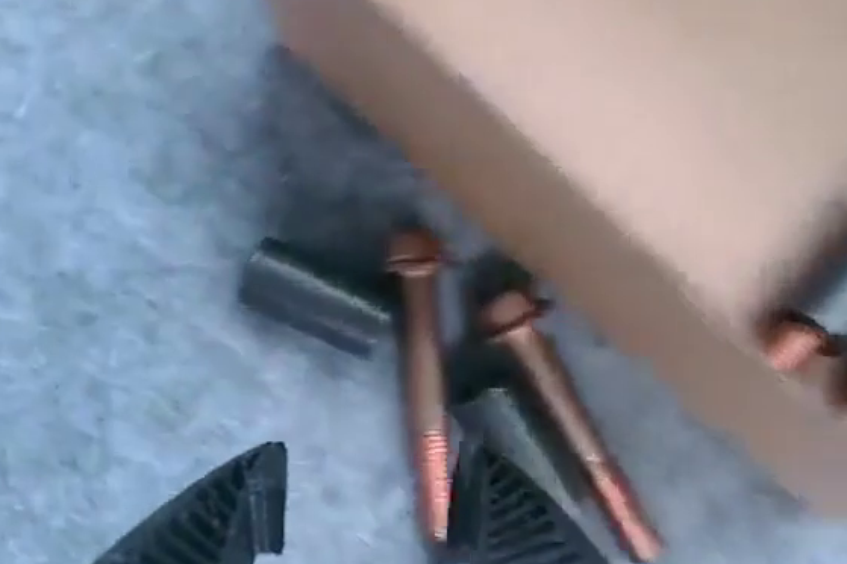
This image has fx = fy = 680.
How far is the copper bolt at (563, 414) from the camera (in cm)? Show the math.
Real size ≈ 7.3 cm
Opposite edges: (502, 295), (638, 560)
Size in pixels = sqrt((638 - 502)^2 + (560 - 295)^2) = 298 px
Distance = focal length * real size / size in pixels = 680 * 7.3 / 298 = 16.7 cm
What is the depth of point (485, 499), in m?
0.108
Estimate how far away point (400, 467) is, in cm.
17.5
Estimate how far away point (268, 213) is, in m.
0.176
